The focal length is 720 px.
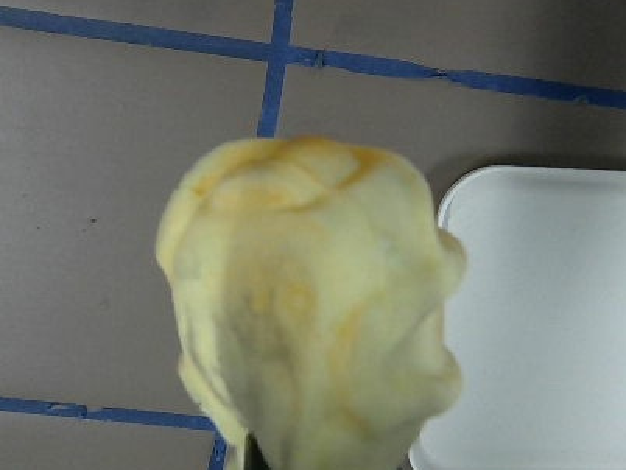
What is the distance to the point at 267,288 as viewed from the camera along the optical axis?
0.433 feet

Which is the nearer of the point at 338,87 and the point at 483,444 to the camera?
the point at 338,87

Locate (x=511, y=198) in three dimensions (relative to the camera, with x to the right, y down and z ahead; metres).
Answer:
(0.117, -0.022, 0.436)

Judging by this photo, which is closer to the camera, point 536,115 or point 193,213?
point 193,213

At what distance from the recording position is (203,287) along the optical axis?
0.14 m

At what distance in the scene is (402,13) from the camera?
1.299 ft

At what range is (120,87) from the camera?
392 millimetres

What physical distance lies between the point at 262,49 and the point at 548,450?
325 mm

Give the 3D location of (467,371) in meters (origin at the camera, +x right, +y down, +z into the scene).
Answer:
(0.098, 0.087, 0.471)

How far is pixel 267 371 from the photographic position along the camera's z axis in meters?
0.13

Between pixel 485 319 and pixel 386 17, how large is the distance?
7.68 inches

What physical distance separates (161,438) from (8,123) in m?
0.22

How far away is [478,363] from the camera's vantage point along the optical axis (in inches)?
18.52

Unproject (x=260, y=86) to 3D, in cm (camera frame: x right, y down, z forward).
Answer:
(-2.9, -8.3, 40.0)

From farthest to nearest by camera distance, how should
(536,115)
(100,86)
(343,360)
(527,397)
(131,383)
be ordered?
(527,397)
(131,383)
(536,115)
(100,86)
(343,360)

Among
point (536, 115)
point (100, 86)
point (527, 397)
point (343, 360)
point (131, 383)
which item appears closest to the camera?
point (343, 360)

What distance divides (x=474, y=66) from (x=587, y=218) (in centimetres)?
11.8

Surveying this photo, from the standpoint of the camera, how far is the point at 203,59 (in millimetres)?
392

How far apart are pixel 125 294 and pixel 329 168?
1.043 ft

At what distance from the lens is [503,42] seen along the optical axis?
408 millimetres

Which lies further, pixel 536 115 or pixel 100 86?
pixel 536 115

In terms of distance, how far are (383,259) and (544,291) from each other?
35.1cm

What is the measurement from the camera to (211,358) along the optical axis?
0.457 ft
